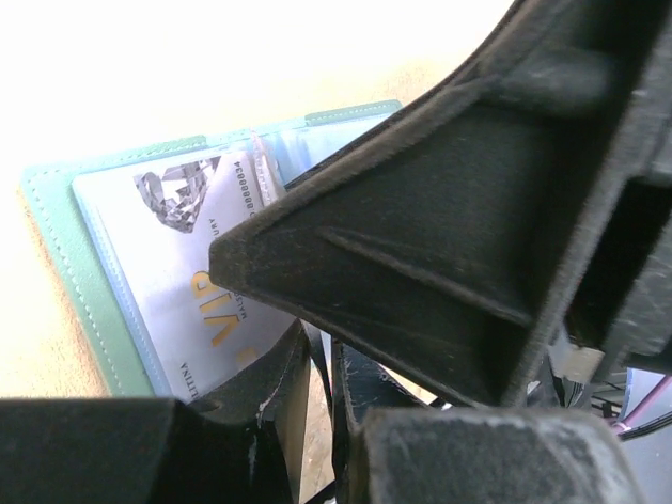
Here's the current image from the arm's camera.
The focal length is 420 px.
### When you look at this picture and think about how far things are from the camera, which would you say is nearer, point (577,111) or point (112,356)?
Comparing point (577,111) with point (112,356), the nearer to the camera is point (577,111).

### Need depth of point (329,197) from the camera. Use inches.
The image puts point (329,197) at a depth of 3.5 inches.

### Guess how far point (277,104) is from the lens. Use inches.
The camera sees point (277,104) at a depth of 6.7 inches.

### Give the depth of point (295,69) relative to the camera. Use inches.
The distance from the camera to point (295,69) comes out to 7.0 inches.

